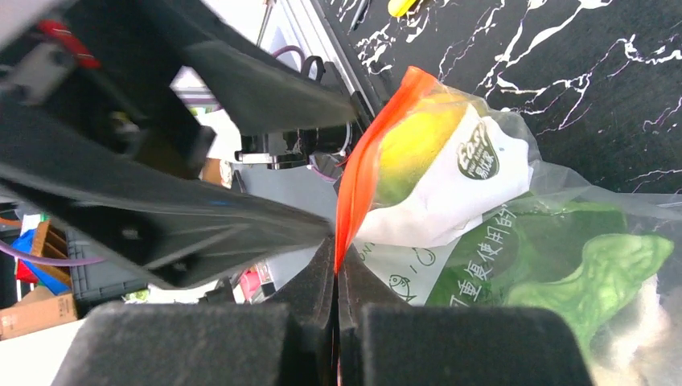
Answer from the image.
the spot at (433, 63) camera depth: 347 millimetres
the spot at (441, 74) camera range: 340 millimetres
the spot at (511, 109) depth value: 287 millimetres
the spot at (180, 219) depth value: 138 millimetres
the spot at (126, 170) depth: 119 millimetres
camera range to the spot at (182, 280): 158 millimetres
